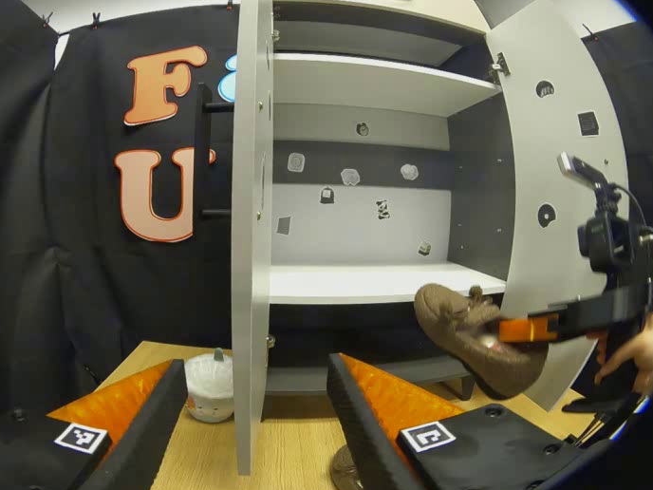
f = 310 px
**Is it the spot at pixel (103, 418) or the spot at pixel (138, 260) that's closer to the camera?**
the spot at pixel (103, 418)

**Judging by depth only, is the spot at pixel (178, 445) nearer to the viewer than the spot at pixel (391, 267)? (Y/N)**
Y

**what is distance between the spot at pixel (391, 267) and the spot at pixel (445, 359)
No need to be exact. Don't use digits.**
twenty-nine centimetres

**Say how far the spot at pixel (452, 234) is from the spot at pixel (103, 418). No need to be exact. Don't use digits.**
eighty-six centimetres

